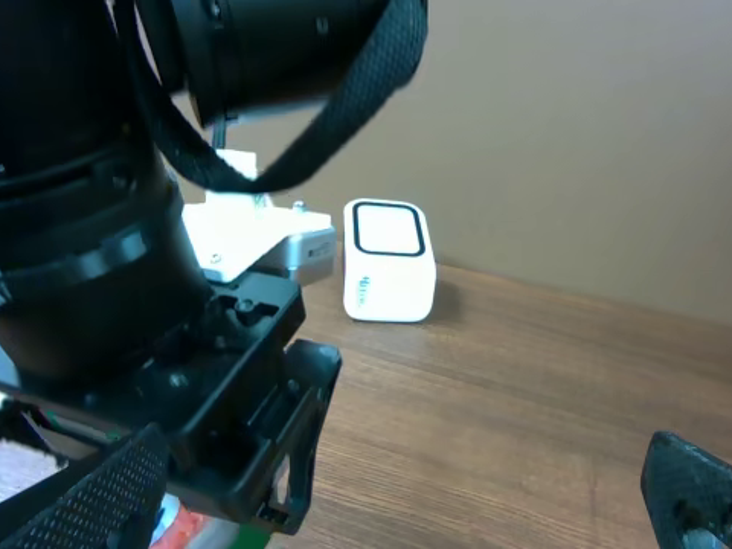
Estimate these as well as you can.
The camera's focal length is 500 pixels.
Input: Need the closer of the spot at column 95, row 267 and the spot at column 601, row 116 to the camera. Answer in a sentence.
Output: I'd say the spot at column 95, row 267.
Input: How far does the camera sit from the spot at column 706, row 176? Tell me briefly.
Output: Depth: 498 mm.
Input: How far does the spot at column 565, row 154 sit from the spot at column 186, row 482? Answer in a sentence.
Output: It's about 520 mm.
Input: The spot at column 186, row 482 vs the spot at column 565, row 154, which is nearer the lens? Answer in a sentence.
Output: Pretty sure it's the spot at column 186, row 482.
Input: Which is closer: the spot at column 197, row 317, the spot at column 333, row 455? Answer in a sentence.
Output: The spot at column 197, row 317 is closest.
